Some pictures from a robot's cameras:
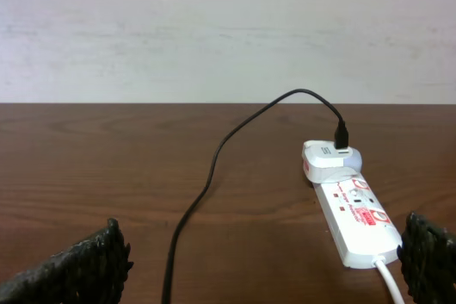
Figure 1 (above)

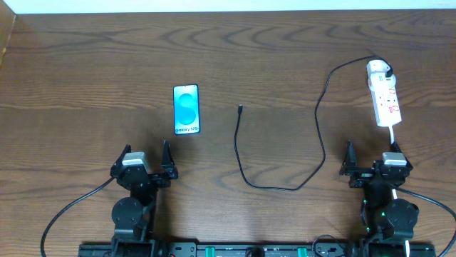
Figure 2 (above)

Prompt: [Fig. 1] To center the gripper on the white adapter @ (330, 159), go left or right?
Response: right

